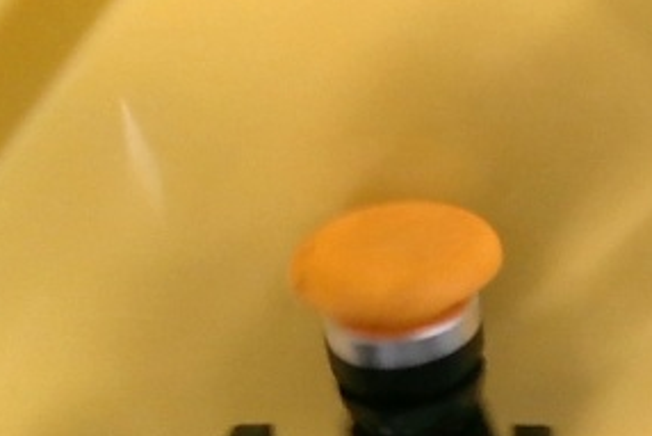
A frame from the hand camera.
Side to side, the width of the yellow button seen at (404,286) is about 3.6 centimeters.
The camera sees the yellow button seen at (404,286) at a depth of 14.4 centimeters.
